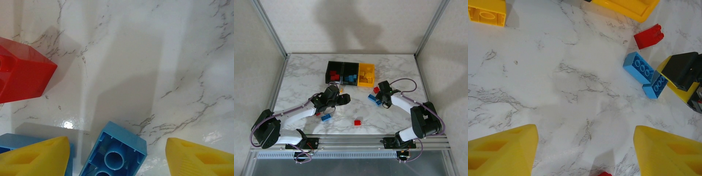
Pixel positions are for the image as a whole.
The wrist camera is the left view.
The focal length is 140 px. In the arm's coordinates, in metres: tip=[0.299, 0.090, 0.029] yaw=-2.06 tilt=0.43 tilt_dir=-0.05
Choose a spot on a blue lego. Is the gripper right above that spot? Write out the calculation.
Blue lego: at (115, 152)
Spot straight below the gripper: (117, 144)
Offset right in the picture ≈ -0.001 m
Offset up in the picture ≈ -0.003 m
Picture right, in the arm's axes = (cos(yaw), sin(yaw)) = (cos(-2.06), sin(-2.06)) = (-0.470, -0.883)
Picture up, in the arm's axes = (-sin(yaw), cos(yaw)) = (0.883, -0.470)
Move = offset right × picture right + offset up × picture up = -0.001 × (-0.470, -0.883) + (-0.003) × (0.883, -0.470) = (-0.002, 0.002) m
Goal = tip + move = (0.299, 0.090) + (-0.002, 0.002) = (0.297, 0.092) m
Length of the move = √((-0.002)² + 0.002²) = 0.003 m
Lined up (within 0.02 m)? 0.003 < 0.02, so yes
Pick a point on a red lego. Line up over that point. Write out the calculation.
Red lego: at (22, 75)
Spot straight below the gripper: (117, 144)
Offset right in the picture ≈ -0.057 m
Offset up in the picture ≈ 0.046 m
Picture right, in the arm's axes = (cos(yaw), sin(yaw)) = (cos(-2.06), sin(-2.06)) = (-0.470, -0.883)
Picture up, in the arm's axes = (-sin(yaw), cos(yaw)) = (0.883, -0.470)
Move = offset right × picture right + offset up × picture up = -0.057 × (-0.470, -0.883) + 0.046 × (0.883, -0.470) = (0.067, 0.029) m
Goal = tip + move = (0.299, 0.090) + (0.067, 0.029) = (0.366, 0.119) m
Length of the move = √(0.067² + 0.029²) = 0.073 m
Lined up already (within 0.02 m)? 0.073 ≥ 0.02, so no
